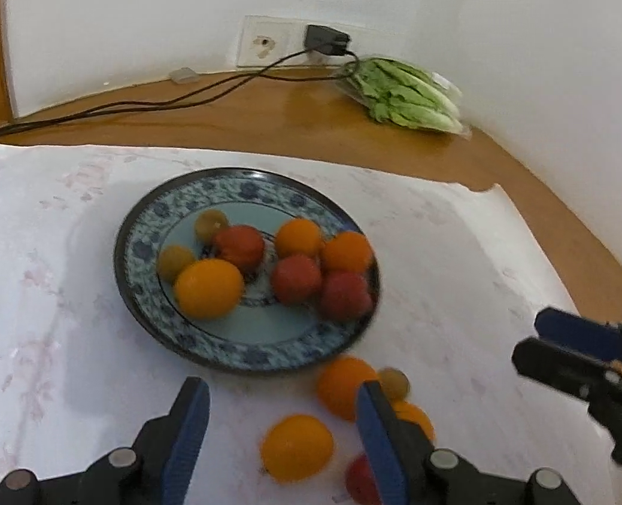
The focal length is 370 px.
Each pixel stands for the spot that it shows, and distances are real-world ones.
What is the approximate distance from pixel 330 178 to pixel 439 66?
534mm

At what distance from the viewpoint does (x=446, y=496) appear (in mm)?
61

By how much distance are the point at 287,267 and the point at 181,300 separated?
65 mm

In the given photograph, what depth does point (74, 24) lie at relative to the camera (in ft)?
0.98

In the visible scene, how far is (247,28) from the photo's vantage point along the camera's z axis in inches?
18.55

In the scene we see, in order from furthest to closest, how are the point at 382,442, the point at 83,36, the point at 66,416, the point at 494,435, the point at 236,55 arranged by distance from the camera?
the point at 236,55
the point at 83,36
the point at 494,435
the point at 66,416
the point at 382,442

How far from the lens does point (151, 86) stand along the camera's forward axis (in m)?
0.43

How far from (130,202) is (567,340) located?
310 millimetres

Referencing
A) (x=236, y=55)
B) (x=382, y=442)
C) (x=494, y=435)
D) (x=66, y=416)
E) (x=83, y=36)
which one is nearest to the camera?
(x=382, y=442)

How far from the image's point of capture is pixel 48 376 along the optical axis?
154mm

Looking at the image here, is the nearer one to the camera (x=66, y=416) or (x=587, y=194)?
(x=66, y=416)

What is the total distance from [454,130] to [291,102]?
0.25 m

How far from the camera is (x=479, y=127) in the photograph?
2.225 feet

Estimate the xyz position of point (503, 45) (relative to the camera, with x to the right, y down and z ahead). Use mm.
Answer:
(381, -414, 566)

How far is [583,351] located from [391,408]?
0.14m

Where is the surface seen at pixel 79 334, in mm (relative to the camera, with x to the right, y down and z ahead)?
(-132, 44, 177)

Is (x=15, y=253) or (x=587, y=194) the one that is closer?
(x=15, y=253)

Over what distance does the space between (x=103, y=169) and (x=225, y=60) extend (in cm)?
30.7

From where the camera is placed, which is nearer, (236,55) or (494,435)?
(494,435)

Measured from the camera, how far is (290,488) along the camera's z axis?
0.518 ft

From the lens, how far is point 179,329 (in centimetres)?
19.2

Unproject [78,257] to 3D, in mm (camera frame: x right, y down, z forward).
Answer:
(-154, 0, 212)

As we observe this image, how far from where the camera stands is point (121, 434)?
14.9 centimetres
